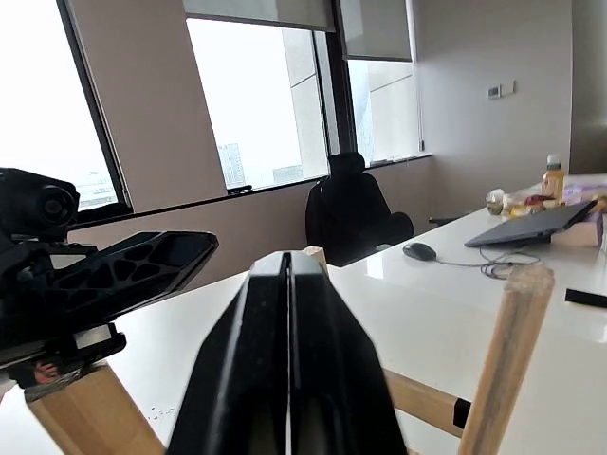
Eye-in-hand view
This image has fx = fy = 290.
Find how much deeper the spot at <76, 193> is than the spot at <307, 276> in this image. Use a full sentence. Answer: The distance from the camera to the spot at <76, 193> minus the distance to the spot at <307, 276> comes out to 10.3 cm.
Please tell me the depth of the spot at <453, 310> as seen from the camera. Use a full sentence. Answer: Seen from the camera, the spot at <453, 310> lies at a depth of 51.9 cm.
Estimate how far from the lens the spot at <68, 18> is. Use a full sentence. Answer: In camera coordinates, the spot at <68, 18> has a depth of 115.1 cm.
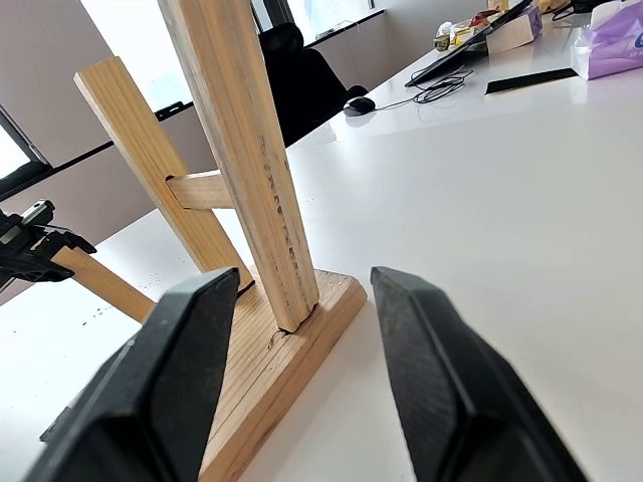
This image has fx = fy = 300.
Find how much deeper the spot at <33, 397> is than the spot at <632, 222> in this image. Use a full sentence. Answer: The distance from the camera to the spot at <33, 397> minus the distance to the spot at <632, 222> comes out to 12.5 cm.
Please tell me the depth of the spot at <537, 160> as seen from the camera. Use a full sentence. Answer: Seen from the camera, the spot at <537, 160> lies at a depth of 31.3 cm.
Estimate how far from the lens the spot at <391, 229> is. Use a full sentence. Answer: In camera coordinates, the spot at <391, 229> has a depth of 31.7 cm.
